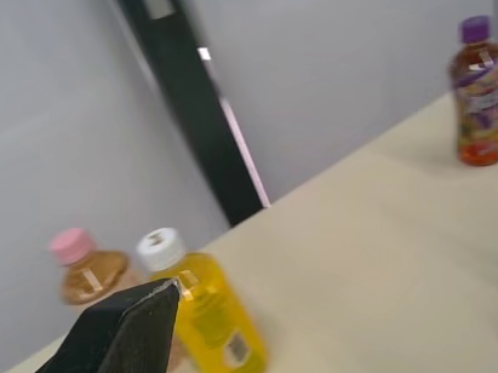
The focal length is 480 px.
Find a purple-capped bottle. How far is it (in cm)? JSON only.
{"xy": [482, 95], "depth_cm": 49.3}
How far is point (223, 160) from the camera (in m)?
0.72
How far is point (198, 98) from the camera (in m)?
0.66
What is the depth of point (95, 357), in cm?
6.6
